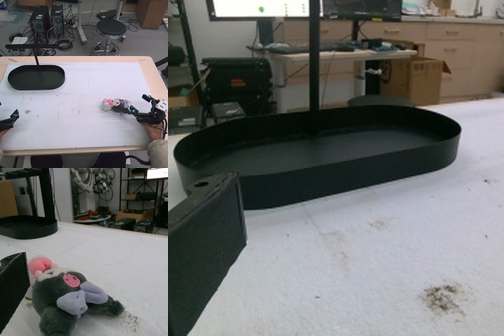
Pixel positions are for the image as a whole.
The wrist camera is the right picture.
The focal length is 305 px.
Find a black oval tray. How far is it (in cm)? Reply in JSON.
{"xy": [321, 153], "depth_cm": 34.2}
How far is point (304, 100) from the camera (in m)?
1.763
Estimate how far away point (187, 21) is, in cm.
239.0
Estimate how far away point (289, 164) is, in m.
0.316
